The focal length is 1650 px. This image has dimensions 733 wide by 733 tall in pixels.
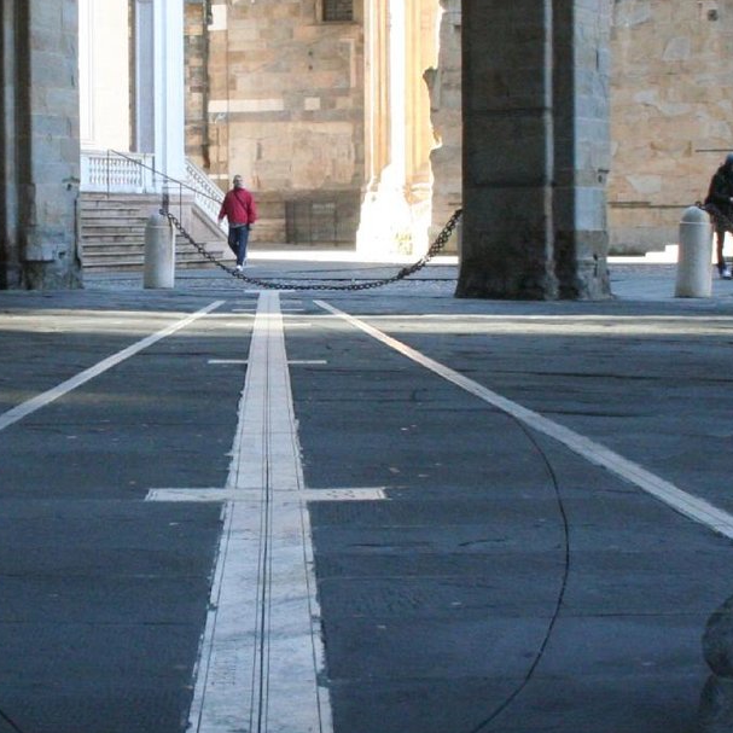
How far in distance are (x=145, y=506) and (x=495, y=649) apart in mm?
1748

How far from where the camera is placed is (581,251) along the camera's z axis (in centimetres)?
1671

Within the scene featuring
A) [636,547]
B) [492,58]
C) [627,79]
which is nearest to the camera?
[636,547]

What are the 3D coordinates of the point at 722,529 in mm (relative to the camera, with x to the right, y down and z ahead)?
(916, 420, 4384)

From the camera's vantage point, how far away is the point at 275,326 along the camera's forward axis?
42.4ft

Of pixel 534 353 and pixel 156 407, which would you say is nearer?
pixel 156 407

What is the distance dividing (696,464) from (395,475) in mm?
1055

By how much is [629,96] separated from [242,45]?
18.3m

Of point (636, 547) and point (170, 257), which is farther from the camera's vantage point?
point (170, 257)

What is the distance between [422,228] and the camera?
33.6 metres

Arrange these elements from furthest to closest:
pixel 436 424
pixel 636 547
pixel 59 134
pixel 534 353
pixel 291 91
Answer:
pixel 291 91 > pixel 59 134 > pixel 534 353 > pixel 436 424 > pixel 636 547

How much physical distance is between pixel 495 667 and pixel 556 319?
10.8 m

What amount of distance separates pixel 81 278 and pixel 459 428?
14.2 metres

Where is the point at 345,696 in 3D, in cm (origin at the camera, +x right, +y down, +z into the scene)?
(-4, 56, 284)

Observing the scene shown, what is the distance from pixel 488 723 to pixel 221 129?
43.7m

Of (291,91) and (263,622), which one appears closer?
(263,622)

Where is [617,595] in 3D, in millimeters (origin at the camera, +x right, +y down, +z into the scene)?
(534, 490, 3615)

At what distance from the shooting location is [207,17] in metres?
45.4

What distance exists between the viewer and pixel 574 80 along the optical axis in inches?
654

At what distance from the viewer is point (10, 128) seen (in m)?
19.5

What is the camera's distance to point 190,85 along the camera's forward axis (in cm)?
4569

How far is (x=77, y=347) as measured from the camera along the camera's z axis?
1091 cm

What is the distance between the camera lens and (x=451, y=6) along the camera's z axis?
30.8 m
